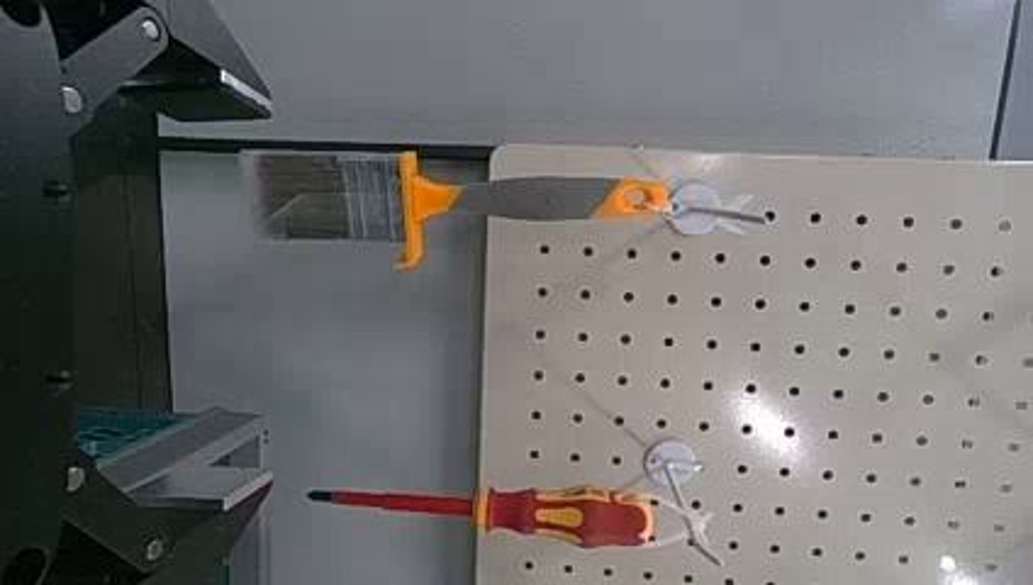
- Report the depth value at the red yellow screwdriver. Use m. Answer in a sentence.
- I'd estimate 0.292 metres.
